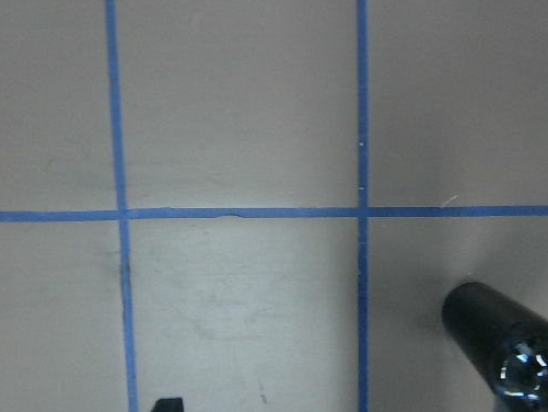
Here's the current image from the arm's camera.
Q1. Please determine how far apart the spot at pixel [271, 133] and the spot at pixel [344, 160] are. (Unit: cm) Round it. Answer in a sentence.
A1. That's roughly 8 cm.

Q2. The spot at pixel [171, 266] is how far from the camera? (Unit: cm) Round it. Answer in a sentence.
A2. The spot at pixel [171, 266] sits about 52 cm away.

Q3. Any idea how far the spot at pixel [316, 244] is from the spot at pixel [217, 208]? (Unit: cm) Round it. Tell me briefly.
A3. Roughly 11 cm in a straight line.

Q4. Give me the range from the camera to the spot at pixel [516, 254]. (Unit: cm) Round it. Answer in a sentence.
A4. The spot at pixel [516, 254] sits about 49 cm away.

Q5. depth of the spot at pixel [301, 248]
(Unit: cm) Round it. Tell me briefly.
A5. Estimated at 51 cm.

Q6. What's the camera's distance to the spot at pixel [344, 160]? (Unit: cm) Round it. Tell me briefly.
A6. Roughly 50 cm.

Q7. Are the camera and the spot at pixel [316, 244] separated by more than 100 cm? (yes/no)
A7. No.

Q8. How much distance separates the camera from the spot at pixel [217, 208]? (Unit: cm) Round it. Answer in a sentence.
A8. The depth is 51 cm.

